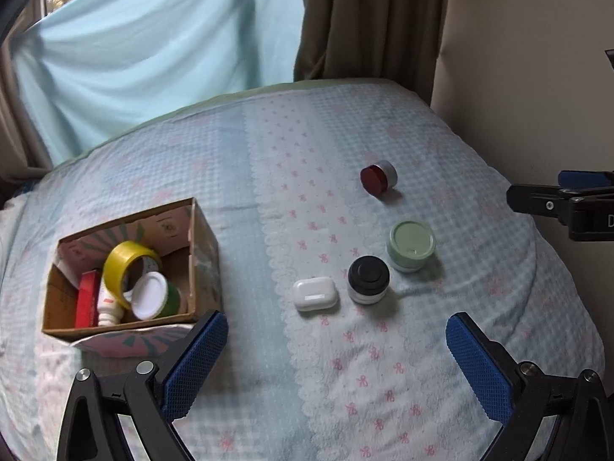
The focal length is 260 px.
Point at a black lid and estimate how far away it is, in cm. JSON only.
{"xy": [369, 279], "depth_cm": 31.4}
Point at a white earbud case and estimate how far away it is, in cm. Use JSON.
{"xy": [316, 299], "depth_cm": 32.8}
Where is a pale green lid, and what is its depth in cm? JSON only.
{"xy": [411, 246], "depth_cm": 34.9}
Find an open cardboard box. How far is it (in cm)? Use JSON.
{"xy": [203, 251], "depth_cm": 29.9}
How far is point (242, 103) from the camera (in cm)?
61.3
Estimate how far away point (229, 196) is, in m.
0.431
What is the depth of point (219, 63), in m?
0.728
